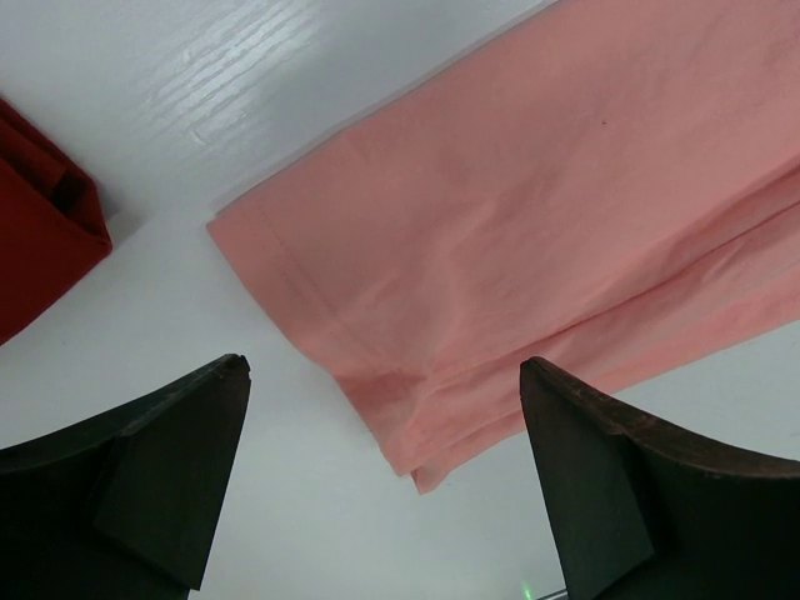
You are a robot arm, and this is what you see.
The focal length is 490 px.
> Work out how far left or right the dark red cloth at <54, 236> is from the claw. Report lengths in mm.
Around 116 mm left.
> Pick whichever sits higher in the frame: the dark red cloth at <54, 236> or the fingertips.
The dark red cloth at <54, 236> is higher in the frame.
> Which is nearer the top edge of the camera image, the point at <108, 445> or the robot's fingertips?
The robot's fingertips are closer to the top edge than the point at <108, 445>.
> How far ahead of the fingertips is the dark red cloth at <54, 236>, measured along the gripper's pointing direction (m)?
Estimated 0.044 m.
